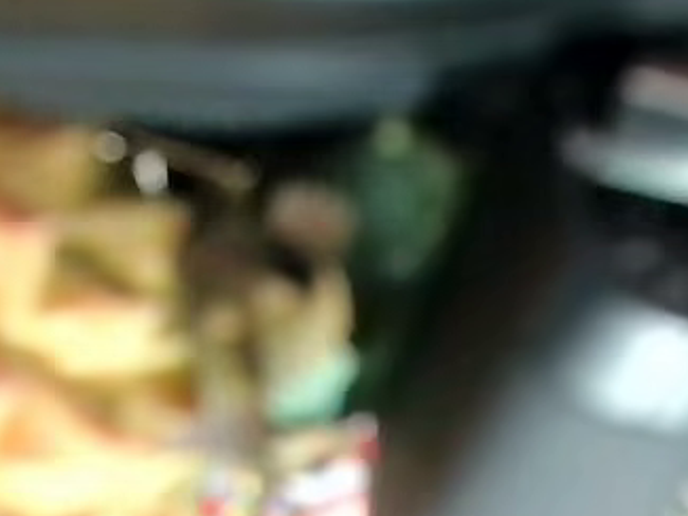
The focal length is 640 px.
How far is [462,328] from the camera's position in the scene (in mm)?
67

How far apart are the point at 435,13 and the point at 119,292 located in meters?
0.06

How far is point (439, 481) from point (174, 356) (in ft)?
0.14

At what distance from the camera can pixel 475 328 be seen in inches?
2.56

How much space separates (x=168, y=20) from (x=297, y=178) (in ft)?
0.14

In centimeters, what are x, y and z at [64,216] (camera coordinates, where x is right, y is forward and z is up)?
(-3.8, 8.9, 0.5)

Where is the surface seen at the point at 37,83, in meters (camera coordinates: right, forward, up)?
(-0.026, 0.058, 0.015)

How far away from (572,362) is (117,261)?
6.4 centimetres

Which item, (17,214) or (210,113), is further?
(17,214)

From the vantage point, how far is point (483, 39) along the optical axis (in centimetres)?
5.6

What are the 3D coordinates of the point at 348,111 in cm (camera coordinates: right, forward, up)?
(0.0, 6.8, 1.5)

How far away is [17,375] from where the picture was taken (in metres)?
0.08

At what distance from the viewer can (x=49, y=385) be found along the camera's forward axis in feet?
0.27

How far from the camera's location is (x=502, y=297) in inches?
2.41

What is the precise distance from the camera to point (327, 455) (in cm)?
10.5

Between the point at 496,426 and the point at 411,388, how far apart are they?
0.02 m

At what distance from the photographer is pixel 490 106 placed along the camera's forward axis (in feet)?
0.21

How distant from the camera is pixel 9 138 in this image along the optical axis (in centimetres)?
8.8

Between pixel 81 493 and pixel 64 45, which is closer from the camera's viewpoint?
pixel 64 45
